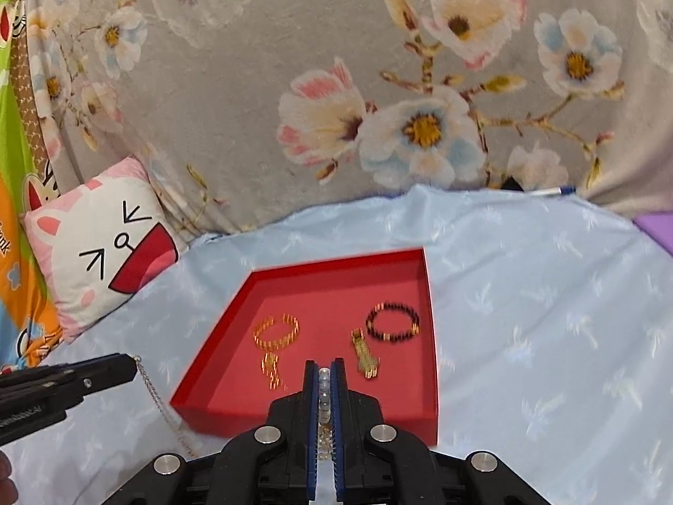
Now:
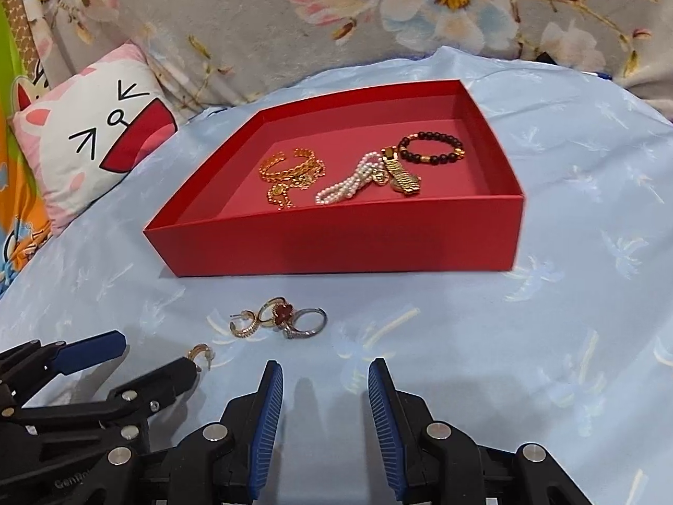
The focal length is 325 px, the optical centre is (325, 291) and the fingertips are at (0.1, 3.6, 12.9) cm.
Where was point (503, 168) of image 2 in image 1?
[433, 377]
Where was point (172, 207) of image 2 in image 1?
[185, 384]
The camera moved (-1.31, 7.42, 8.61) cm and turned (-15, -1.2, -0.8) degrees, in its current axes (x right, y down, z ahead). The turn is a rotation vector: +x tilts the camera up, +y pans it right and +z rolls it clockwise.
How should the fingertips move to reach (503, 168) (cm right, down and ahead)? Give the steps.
Match in image 1: (433, 377)
Lens distortion: too large to triangulate
Depth by eye ≈ 15.8 cm
Right of the camera ≈ 10.3 cm
Down from the camera ≈ -7.1 cm
From the fingertips = (right, down, depth) - fingertips = (10.3, -7.1, 15.8) - (0.1, 3.6, 12.9) = (10.2, -10.7, 2.9) cm
Would the fingertips close on that exact spot? no
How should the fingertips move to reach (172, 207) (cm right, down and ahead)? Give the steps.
Match in image 1: (185, 384)
Lens distortion: too large to triangulate
Depth by eye ≈ 23.3 cm
Right of the camera ≈ -12.2 cm
Down from the camera ≈ -6.7 cm
From the fingertips = (right, down, depth) - fingertips = (-12.2, -6.7, 23.3) - (0.1, 3.6, 12.9) = (-12.3, -10.3, 10.4) cm
Would the fingertips close on that exact spot? no
